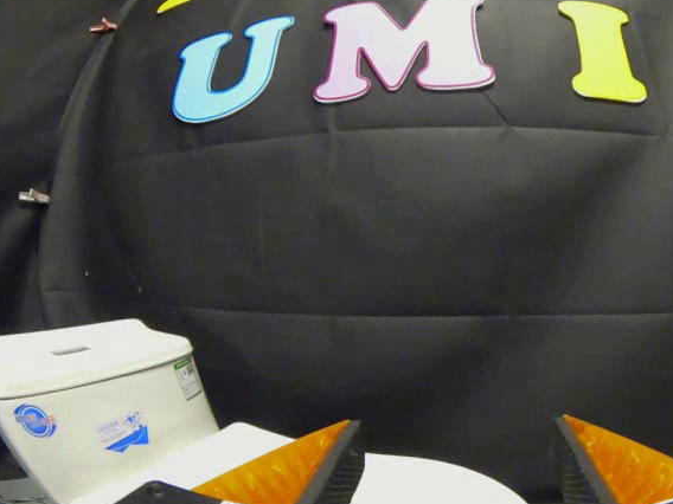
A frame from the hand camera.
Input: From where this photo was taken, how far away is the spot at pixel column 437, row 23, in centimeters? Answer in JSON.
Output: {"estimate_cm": 61.5}
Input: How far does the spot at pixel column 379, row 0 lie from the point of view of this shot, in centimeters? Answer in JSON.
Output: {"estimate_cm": 65.3}
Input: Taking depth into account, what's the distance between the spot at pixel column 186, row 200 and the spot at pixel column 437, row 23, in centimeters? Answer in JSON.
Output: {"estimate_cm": 67.3}
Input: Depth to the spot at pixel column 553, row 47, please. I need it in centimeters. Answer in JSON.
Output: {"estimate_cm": 54.0}
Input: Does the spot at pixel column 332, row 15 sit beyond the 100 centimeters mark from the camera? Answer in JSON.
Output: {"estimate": false}
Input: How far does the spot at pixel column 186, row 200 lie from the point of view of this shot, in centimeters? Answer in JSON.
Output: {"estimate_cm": 80.7}
